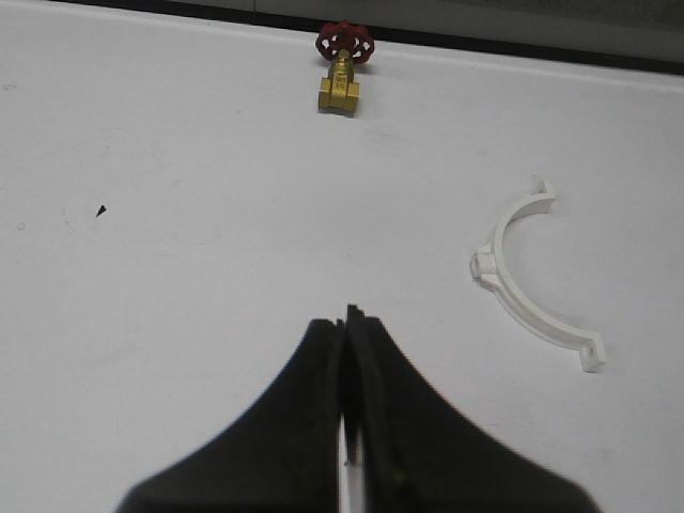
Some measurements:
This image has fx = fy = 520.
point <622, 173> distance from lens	45.9 cm
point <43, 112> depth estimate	42.0 cm
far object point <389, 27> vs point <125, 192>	point <389, 27>
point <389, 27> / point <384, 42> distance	1.5 cm
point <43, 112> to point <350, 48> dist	25.9 cm
